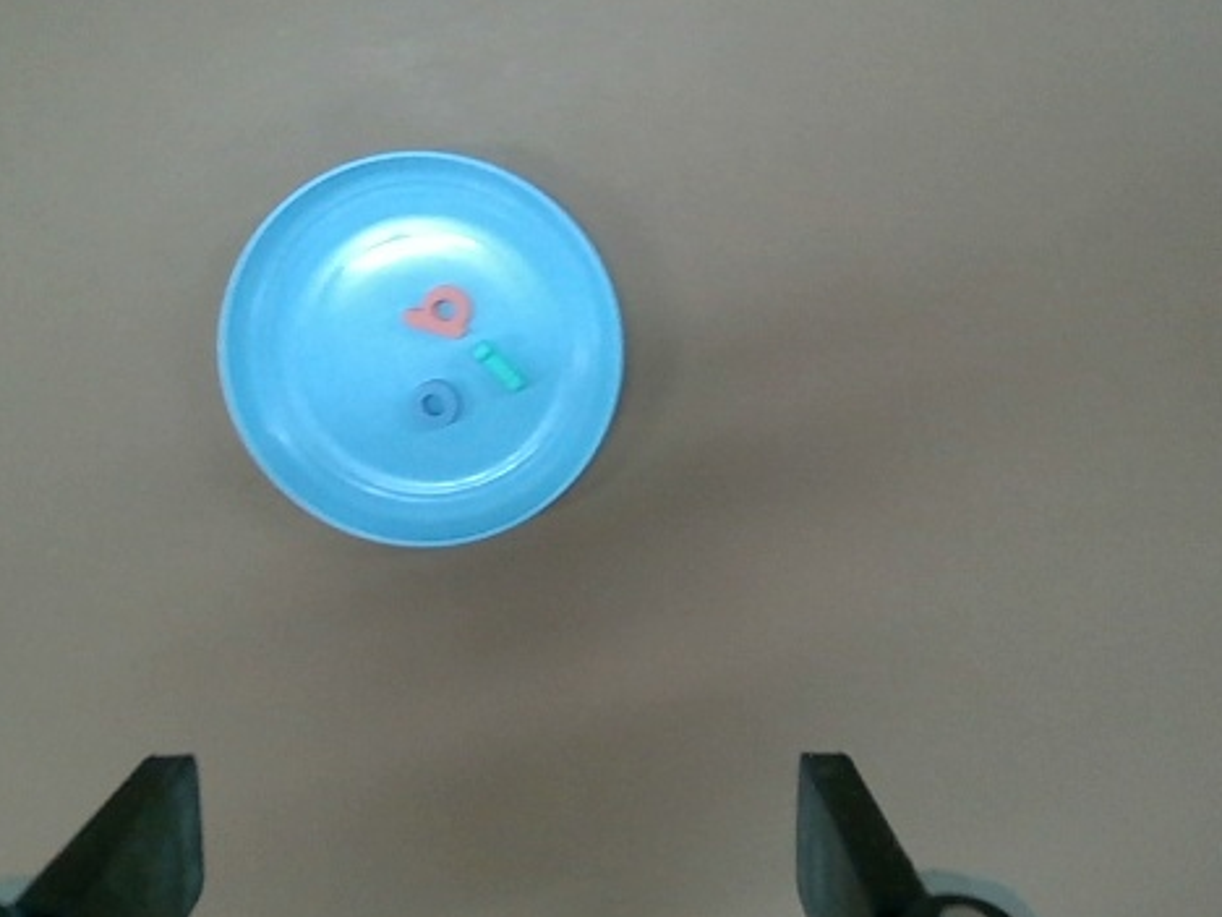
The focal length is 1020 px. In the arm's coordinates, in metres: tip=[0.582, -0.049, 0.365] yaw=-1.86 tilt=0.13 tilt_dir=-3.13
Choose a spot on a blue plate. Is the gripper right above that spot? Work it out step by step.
Blue plate: pixel (312, 440)
Going straight down, the gripper lands at: (518, 364)
Offset right in the image: about -0.106 m
Offset up in the image: about -0.036 m
Image right, in the arm's axes = (cos(yaw), sin(yaw)) = (cos(-1.86), sin(-1.86)) = (-0.285, -0.958)
Image up, in the arm's axes = (-sin(yaw), cos(yaw)) = (0.958, -0.285)
Move = offset right * image right + offset up * image up = -0.106 * (-0.285, -0.958) + (-0.036) * (0.958, -0.285) = (-0.004, 0.112) m
New position = tip + move = (0.582, -0.049) + (-0.004, 0.112) = (0.578, 0.063) m
Length of the move = sqrt((-0.004)^2 + 0.112^2) = 0.112 m
Lined up (within 0.02 m)? 0.112 >= 0.02, so no
